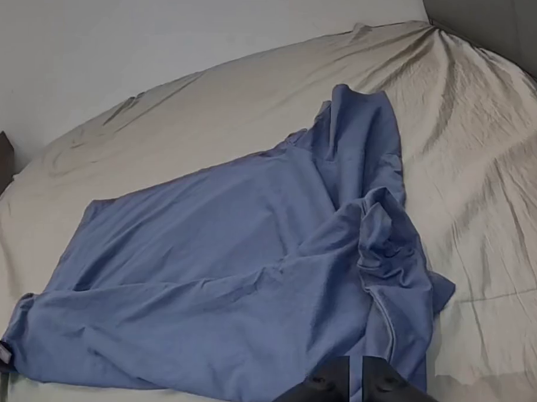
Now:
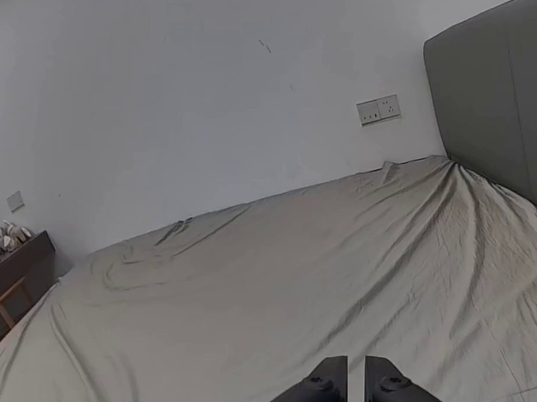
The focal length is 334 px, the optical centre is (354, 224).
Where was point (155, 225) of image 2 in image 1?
[108, 105]
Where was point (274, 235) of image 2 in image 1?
[217, 98]
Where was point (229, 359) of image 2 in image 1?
[130, 235]
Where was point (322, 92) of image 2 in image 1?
out of view
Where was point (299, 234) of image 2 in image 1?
[242, 95]
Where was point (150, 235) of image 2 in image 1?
[102, 117]
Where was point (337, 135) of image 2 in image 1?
out of view
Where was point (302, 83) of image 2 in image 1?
out of view
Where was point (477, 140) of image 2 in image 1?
out of view
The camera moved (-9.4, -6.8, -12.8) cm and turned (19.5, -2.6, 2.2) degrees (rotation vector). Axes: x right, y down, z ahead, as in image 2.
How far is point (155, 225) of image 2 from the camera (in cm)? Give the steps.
In image 1: (108, 105)
Lens distortion: too large to triangulate
Estimated depth ≈ 150.9 cm
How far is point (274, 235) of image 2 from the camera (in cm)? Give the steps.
In image 1: (217, 98)
Lens distortion: too large to triangulate
Estimated depth ≈ 104.4 cm
